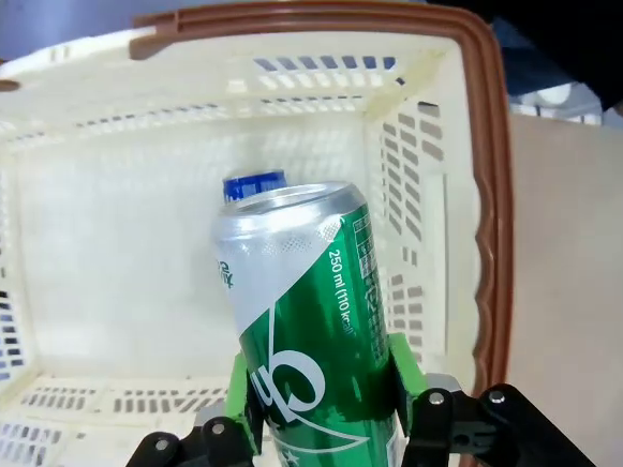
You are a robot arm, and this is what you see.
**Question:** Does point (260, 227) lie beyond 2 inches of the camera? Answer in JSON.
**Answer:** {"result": true}

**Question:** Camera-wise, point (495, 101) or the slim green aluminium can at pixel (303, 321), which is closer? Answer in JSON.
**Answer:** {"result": "slim green aluminium can at pixel (303, 321)"}

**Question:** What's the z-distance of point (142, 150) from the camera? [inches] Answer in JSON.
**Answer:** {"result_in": 12.5}

